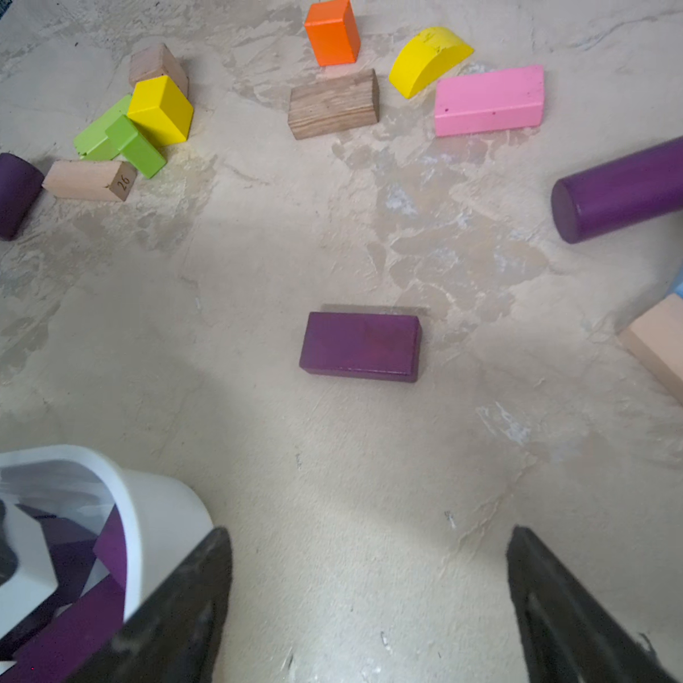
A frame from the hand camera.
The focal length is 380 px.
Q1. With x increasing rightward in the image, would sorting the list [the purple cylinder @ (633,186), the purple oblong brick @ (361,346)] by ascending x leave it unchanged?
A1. no

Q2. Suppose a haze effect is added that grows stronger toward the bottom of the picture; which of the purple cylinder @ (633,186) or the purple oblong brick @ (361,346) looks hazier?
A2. the purple oblong brick

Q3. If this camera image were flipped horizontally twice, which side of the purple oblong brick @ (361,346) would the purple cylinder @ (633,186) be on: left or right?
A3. right

